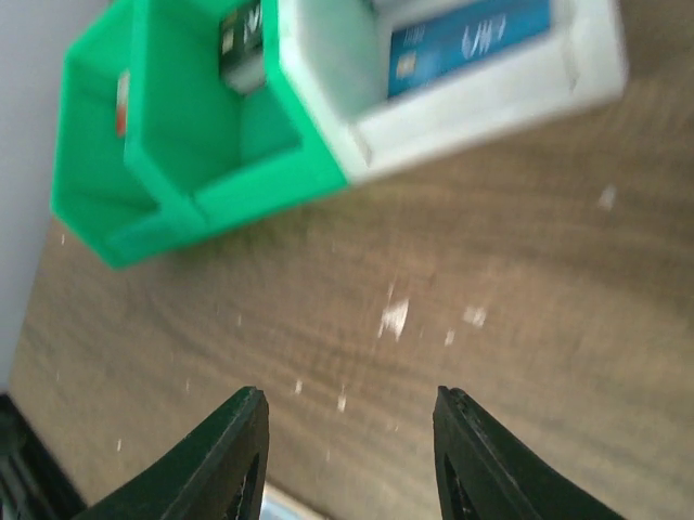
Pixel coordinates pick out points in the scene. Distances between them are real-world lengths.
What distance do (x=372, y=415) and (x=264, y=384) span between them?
0.083 m

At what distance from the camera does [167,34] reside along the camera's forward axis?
0.278 meters

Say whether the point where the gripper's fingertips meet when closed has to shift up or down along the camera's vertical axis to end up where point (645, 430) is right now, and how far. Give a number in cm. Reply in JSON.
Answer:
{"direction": "down", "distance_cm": 2.9}

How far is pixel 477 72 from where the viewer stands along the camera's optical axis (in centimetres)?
16.5

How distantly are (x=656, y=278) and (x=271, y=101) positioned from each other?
25.3 cm

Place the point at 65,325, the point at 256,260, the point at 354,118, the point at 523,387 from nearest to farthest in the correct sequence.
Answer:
the point at 523,387 → the point at 354,118 → the point at 256,260 → the point at 65,325

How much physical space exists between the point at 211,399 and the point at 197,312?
66 millimetres

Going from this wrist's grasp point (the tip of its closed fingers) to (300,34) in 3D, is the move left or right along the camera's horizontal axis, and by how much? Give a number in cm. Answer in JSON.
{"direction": "left", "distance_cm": 2.1}

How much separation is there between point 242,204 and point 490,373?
16.4 centimetres

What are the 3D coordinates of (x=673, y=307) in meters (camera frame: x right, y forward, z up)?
(0.123, 0.157, -0.018)

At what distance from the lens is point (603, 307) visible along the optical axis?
0.170 meters

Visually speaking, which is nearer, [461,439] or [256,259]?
[461,439]

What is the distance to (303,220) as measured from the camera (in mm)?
273

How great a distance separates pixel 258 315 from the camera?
284 mm

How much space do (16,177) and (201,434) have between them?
62.5cm

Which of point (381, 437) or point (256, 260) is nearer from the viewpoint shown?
point (381, 437)

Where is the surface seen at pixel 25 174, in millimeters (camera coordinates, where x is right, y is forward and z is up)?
(-412, 540, 110)

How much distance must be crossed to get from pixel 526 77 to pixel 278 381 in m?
0.212

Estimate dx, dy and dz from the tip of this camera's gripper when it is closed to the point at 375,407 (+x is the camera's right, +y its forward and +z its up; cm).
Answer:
(1.5, 12.8, -4.4)

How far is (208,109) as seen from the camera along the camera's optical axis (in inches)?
11.59

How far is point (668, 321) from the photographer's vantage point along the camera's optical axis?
0.157 metres

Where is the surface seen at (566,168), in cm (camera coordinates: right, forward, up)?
(9.8, 18.5, 4.0)

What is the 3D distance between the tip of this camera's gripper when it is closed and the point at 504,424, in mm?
120

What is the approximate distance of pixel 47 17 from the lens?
0.522 m

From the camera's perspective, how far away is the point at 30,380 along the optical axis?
1.598ft

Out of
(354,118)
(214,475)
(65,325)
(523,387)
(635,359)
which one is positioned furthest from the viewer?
(65,325)

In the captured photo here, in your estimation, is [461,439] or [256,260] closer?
[461,439]
